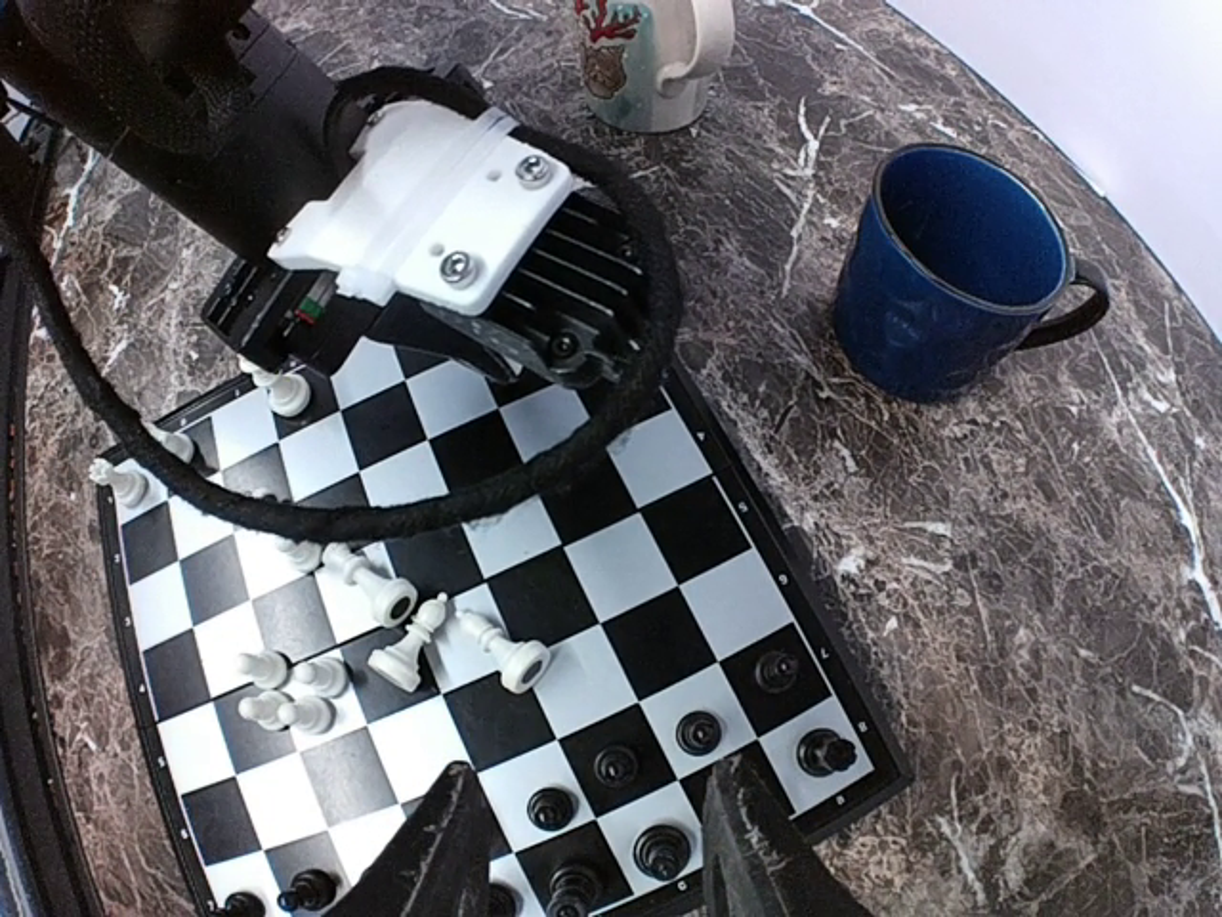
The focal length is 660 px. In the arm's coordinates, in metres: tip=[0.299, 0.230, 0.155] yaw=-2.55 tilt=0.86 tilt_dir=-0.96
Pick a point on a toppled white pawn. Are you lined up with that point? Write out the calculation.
Toppled white pawn: at (128, 486)
Where the gripper would land if lowered vertically: (604, 760)
Offset right in the picture ≈ -0.218 m
Offset up in the picture ≈ 0.100 m
Picture right, in the arm's axes = (cos(yaw), sin(yaw)) = (cos(-2.55), sin(-2.55)) = (-0.830, -0.558)
Picture up, in the arm's axes = (-sin(yaw), cos(yaw)) = (0.558, -0.830)
Move = offset right × picture right + offset up × picture up = -0.218 × (-0.830, -0.558) + 0.100 × (0.558, -0.830) = (0.237, 0.039) m
Target = tip + move = (0.299, 0.230) + (0.237, 0.039) = (0.536, 0.269) m
Distance to move = √(0.237² + 0.039²) = 0.240 m
Lined up (within 0.02 m)? 0.240 ≥ 0.02, so no
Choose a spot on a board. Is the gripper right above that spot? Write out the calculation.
Board: at (655, 574)
Where the gripper would land if lowered vertically: (604, 760)
Offset right in the picture ≈ 0.019 m
Offset up in the picture ≈ 0.067 m
Picture right, in the arm's axes = (cos(yaw), sin(yaw)) = (cos(-2.55), sin(-2.55)) = (-0.830, -0.558)
Picture up, in the arm's axes = (-sin(yaw), cos(yaw)) = (0.558, -0.830)
Move = offset right × picture right + offset up × picture up = 0.019 × (-0.830, -0.558) + 0.067 × (0.558, -0.830) = (0.022, -0.066) m
Target = tip + move = (0.299, 0.230) + (0.022, -0.066) = (0.321, 0.164) m
Distance to move = √(0.022² + (-0.066)²) = 0.070 m
Lined up (within 0.02 m)? 0.070 ≥ 0.02, so no
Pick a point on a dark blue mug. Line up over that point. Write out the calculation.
Dark blue mug: at (961, 262)
Where the gripper would land if lowered vertically: (604, 760)
Offset right in the picture ≈ 0.170 m
Offset up in the picture ≈ 0.204 m
Picture right, in the arm's axes = (cos(yaw), sin(yaw)) = (cos(-2.55), sin(-2.55)) = (-0.830, -0.558)
Picture up, in the arm's axes = (-sin(yaw), cos(yaw)) = (0.558, -0.830)
Move = offset right × picture right + offset up × picture up = 0.170 × (-0.830, -0.558) + 0.204 × (0.558, -0.830) = (-0.027, -0.264) m
Target = tip + move = (0.299, 0.230) + (-0.027, -0.264) = (0.272, -0.034) m
Distance to move = √((-0.027)² + (-0.264)²) = 0.265 m
Lined up before moving (within 0.02 m)? 0.265 ≥ 0.02, so no
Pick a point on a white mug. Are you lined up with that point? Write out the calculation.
White mug: at (652, 52)
Where the gripper would land if lowered vertically: (604, 760)
Offset right in the picture ≈ 0.027 m
Offset up in the picture ≈ 0.320 m
Picture right, in the arm's axes = (cos(yaw), sin(yaw)) = (cos(-2.55), sin(-2.55)) = (-0.830, -0.558)
Picture up, in the arm's axes = (-sin(yaw), cos(yaw)) = (0.558, -0.830)
Move = offset right × picture right + offset up × picture up = 0.027 × (-0.830, -0.558) + 0.320 × (0.558, -0.830) = (0.156, -0.281) m
Target = tip + move = (0.299, 0.230) + (0.156, -0.281) = (0.455, -0.051) m
Distance to move = √(0.156² + (-0.281)²) = 0.321 m
Lined up (within 0.02 m)? 0.321 ≥ 0.02, so no
